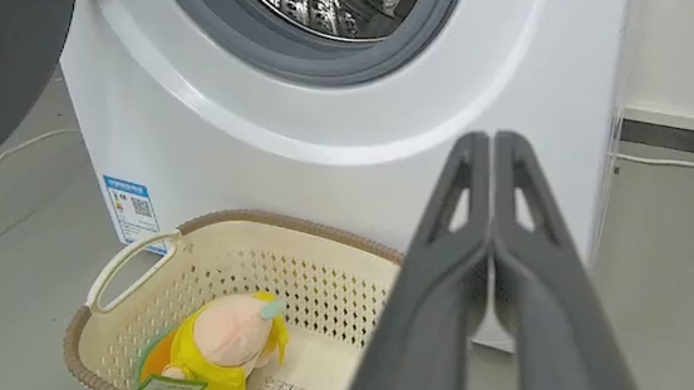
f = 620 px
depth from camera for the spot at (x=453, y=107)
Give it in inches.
approximately 21.7 inches

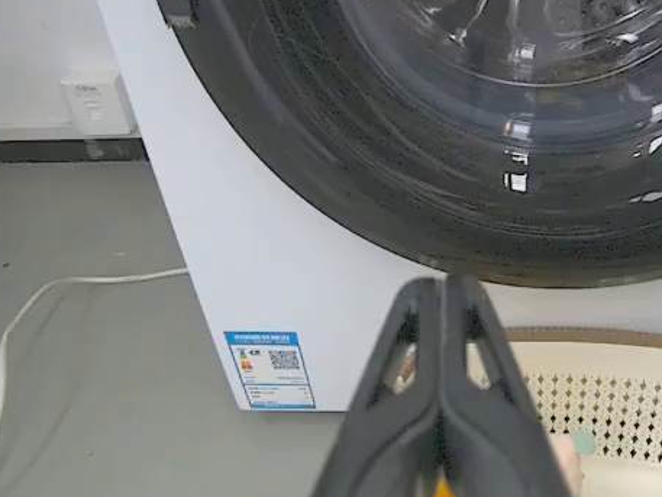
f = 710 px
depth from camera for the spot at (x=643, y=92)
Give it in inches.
approximately 18.4 inches

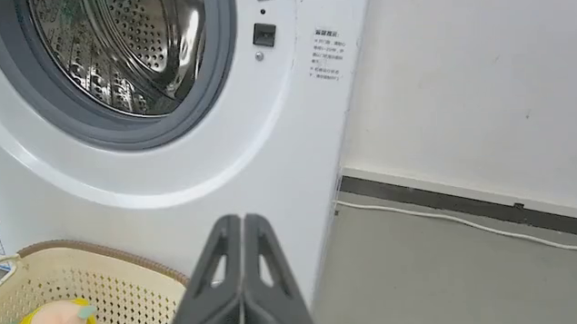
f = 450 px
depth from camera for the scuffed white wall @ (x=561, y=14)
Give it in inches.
approximately 34.8 inches

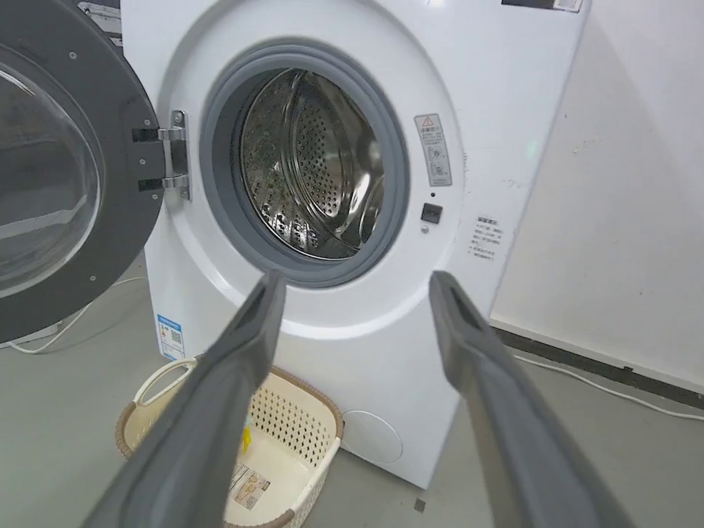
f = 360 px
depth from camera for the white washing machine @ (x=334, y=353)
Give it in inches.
approximately 22.1 inches

